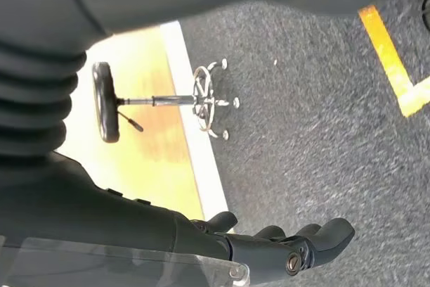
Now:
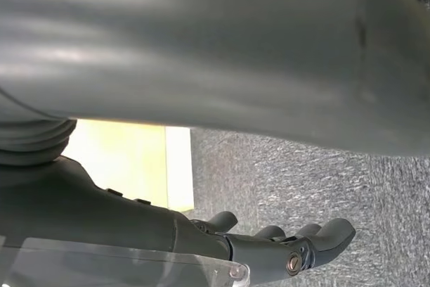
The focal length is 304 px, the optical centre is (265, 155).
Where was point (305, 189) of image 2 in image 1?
[341, 185]
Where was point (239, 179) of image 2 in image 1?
[273, 192]
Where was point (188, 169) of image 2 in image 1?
[221, 196]
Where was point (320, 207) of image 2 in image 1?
[360, 200]
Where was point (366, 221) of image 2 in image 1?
[413, 203]
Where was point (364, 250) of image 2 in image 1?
[418, 234]
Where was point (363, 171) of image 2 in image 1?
[397, 151]
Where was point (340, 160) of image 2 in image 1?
[369, 146]
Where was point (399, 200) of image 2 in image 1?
out of view
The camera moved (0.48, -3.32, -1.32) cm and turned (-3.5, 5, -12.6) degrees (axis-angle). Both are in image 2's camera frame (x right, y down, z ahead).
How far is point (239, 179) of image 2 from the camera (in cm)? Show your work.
Match in image 1: (273, 192)
Lens distortion: small
Without the rotation = (273, 192) rotated by (3.5, -5, 12.6) degrees = (240, 171)
Disparity in y = 171 - 179 = -8 px, too small to triangulate
Depth by eye ≈ 141.6 cm
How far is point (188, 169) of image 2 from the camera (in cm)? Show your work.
Match in image 1: (221, 196)
Lens distortion: small
Without the rotation = (221, 196) rotated by (3.5, -5, 12.6) degrees = (188, 164)
Disparity in y = 164 - 169 = -5 px, too small to triangulate
Depth by eye ≈ 198.0 cm
